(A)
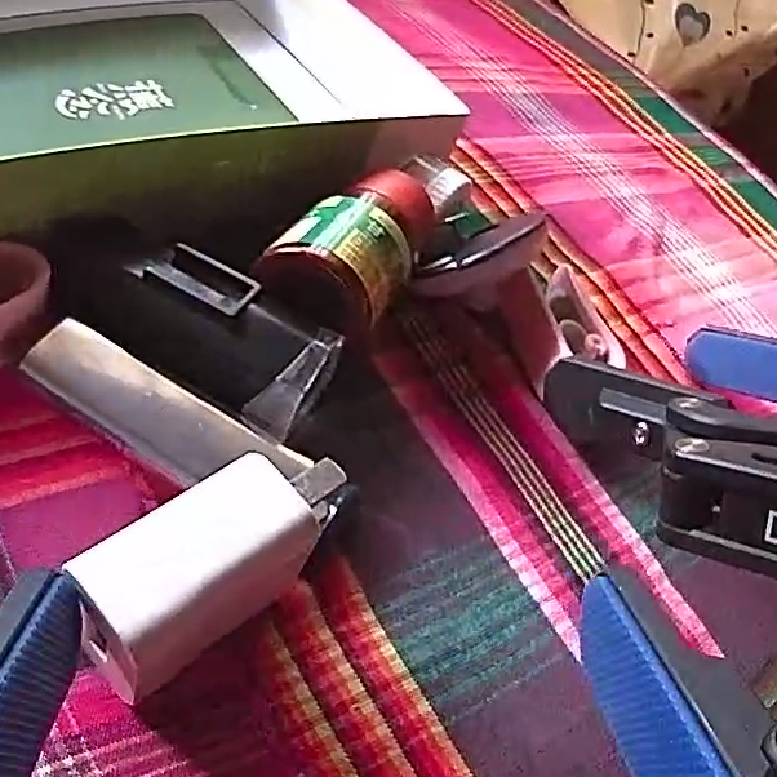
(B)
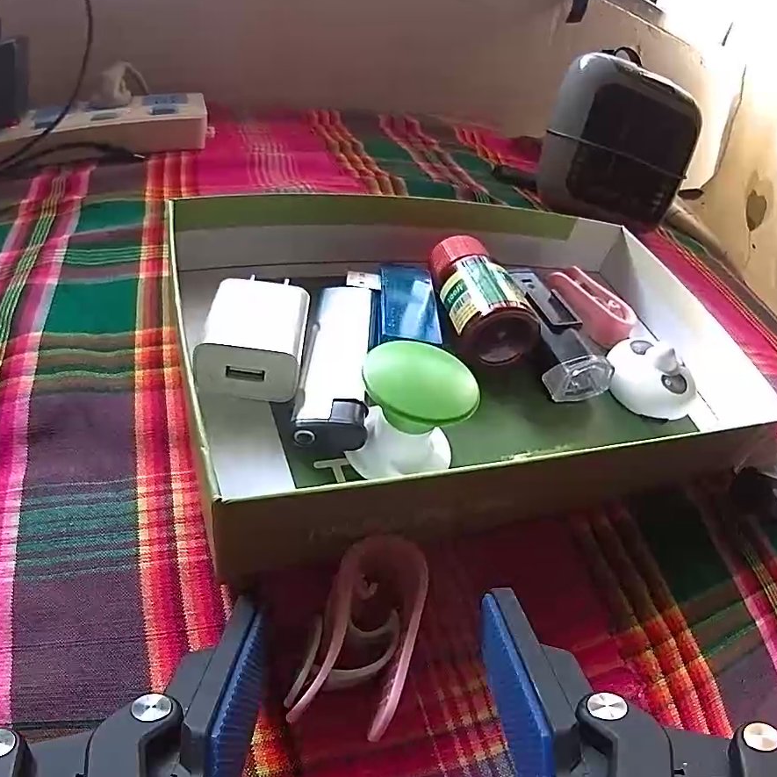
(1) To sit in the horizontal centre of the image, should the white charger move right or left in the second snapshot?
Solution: right
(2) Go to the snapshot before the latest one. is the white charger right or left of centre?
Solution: left
